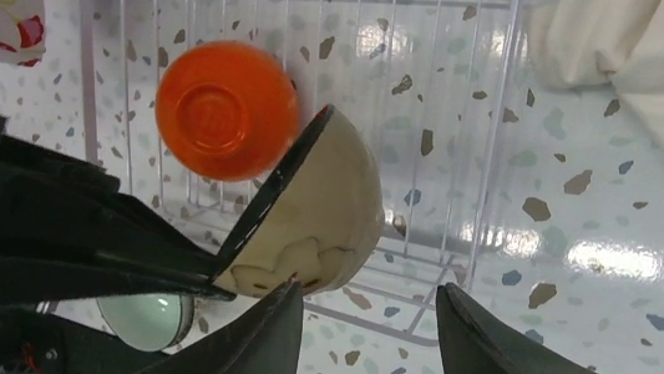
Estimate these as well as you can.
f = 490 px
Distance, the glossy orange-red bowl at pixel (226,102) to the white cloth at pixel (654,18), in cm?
~26.7 cm
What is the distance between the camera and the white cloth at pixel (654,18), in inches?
~10.1 in
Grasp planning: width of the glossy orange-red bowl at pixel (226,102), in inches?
~4.1 in
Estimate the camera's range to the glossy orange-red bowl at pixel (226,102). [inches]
~13.5 in
